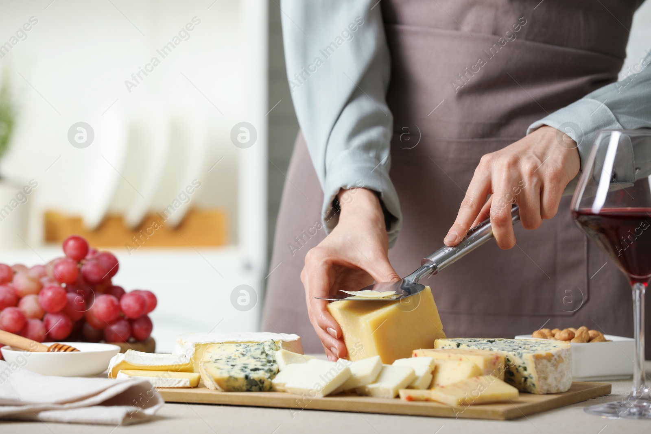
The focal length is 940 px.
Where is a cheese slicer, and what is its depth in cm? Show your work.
Pixel: (429, 263)
Opposite edges: (320, 299), (519, 217)
Apparent size = sqrt((519 - 320)**2 + (299 - 217)**2) = 215 px
Physical size ~ 21.3 cm
Depth = focal length * physical size / apparent size = 940 * 21.3 / 215 = 93.1 cm
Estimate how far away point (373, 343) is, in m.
0.862
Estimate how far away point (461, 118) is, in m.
1.171
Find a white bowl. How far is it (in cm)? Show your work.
Pixel: (600, 359)
Opposite edges: (516, 338), (631, 360)
Apparent size = sqrt((631 - 516)**2 + (360 - 338)**2) = 117 px
Physical size ~ 11.3 cm
Depth = focal length * physical size / apparent size = 940 * 11.3 / 117 = 90.8 cm
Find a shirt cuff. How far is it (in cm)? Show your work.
Pixel: (360, 179)
Opposite edges: (328, 165), (402, 217)
Apparent size = sqrt((402 - 328)**2 + (217 - 165)**2) = 90 px
Physical size ~ 10.1 cm
Depth = focal length * physical size / apparent size = 940 * 10.1 / 90 = 105.5 cm
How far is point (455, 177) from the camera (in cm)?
117.3
